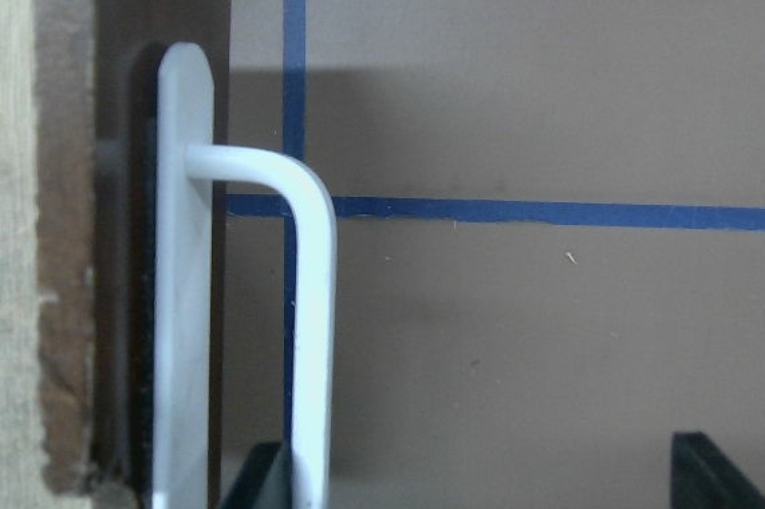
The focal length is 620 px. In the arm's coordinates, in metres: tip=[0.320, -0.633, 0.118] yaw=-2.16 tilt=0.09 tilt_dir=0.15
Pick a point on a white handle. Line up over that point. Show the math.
White handle: at (192, 161)
Going straight down, the gripper lands at: (475, 347)
Error right in the picture ≈ -0.058 m
Error up in the picture ≈ 0.074 m
Picture right, in the arm's axes = (cos(yaw), sin(yaw)) = (cos(-2.16), sin(-2.16)) = (-0.556, -0.831)
Picture up, in the arm's axes = (-sin(yaw), cos(yaw)) = (0.831, -0.556)
Move = error right × picture right + error up × picture up = -0.058 × (-0.556, -0.831) + 0.074 × (0.831, -0.556) = (0.094, 0.007) m
Target = tip + move = (0.320, -0.633) + (0.094, 0.007) = (0.414, -0.626) m
Distance to move = √(0.094² + 0.007²) = 0.094 m
Already lined up (within 0.02 m)? 0.094 ≥ 0.02, so no
